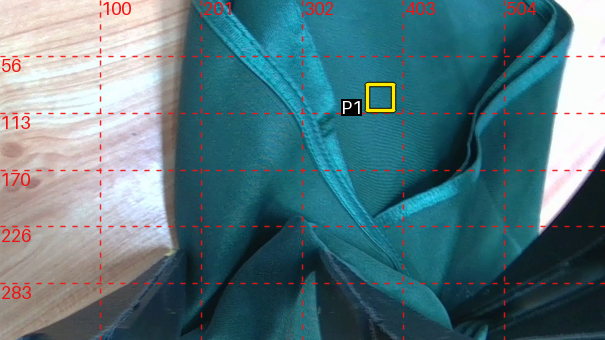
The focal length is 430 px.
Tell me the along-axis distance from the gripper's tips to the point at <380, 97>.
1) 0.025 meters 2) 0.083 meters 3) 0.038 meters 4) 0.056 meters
2) 0.083 meters
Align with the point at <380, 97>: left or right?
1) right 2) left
1) right
